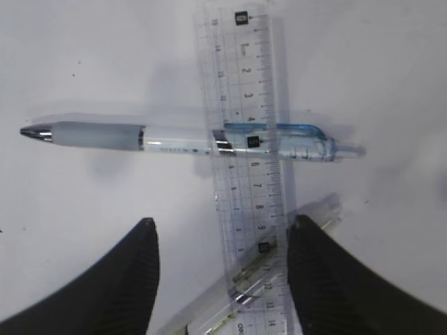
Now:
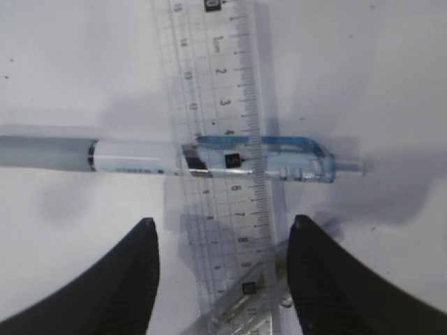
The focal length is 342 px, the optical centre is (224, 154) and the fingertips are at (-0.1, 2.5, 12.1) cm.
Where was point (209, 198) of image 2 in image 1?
[233, 172]
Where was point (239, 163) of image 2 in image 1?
[258, 144]
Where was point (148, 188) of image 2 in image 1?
[184, 164]
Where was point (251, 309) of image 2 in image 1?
[265, 265]
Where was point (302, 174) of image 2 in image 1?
[308, 153]
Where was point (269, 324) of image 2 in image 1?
[280, 280]
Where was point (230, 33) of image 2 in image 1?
[254, 41]
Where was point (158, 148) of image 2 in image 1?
[194, 132]
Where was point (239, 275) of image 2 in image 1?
[256, 236]
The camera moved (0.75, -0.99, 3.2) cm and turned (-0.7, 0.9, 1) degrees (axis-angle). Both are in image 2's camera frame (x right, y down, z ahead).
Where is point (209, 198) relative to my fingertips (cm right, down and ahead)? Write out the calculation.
Match in image 1: (233, 172)
Lens distortion: small
Without the rotation = (233, 172) rotated by (0.7, -0.9, -1) degrees = (228, 168)
Disparity in y = 168 − 198 = -30 px
Pixels from centre = 168 − 154 = 14 px
Depth = (focal length × move down − pixels from centre × move ahead) ÷ disparity = (342 × (-0.99) − 14 × 3.2) ÷ (-30) = (-338.58 − 44.8) ÷ (-30) = -383.38 ÷ (-30) = 12.8 cm
Right of the camera = (x − centre x) × depth ÷ focal length = (209 − 224) × 12.8 ÷ 342 = -0.6 cm
Down from the camera = (y − centre y) × depth ÷ focal length = (198 − 154) × 12.8 ÷ 342 = 1.6 cm
From the fingertips = (right, down, depth) − fingertips = (-0.6, 1.6, 12.8) − (-0.1, 2.5, 12.1) = (-0.5, -0.9, 0.7) cm
Between the fingers? maybe
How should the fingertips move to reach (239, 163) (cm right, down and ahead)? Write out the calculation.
Match in image 1: (258, 144)
Lens distortion: small
Without the rotation = (258, 144) rotated by (0.7, -0.9, -1) degrees = (252, 139)
Disparity in y = 139 − 163 = -24 px
Pixels from centre = 139 − 154 = -15 px
Depth = (focal length × move down − pixels from centre × move ahead) ÷ disparity = (342 × (-0.99) − (-15) × 3.2) ÷ (-24) = (-338.58 − (-48)) ÷ (-24) = -290.58 ÷ (-24) = 12.1 cm
Right of the camera = (x − centre x) × depth ÷ focal length = (239 − 224) × 12.1 ÷ 342 = 0.5 cm
Down from the camera = (y − centre y) × depth ÷ focal length = (163 − 154) × 12.1 ÷ 342 = 0.3 cm
From the fingertips = (right, down, depth) − fingertips = (0.5, 0.3, 12.1) − (-0.1, 2.5, 12.1) = (0.6, -2.2, 0.0) cm
Between the fingers? no
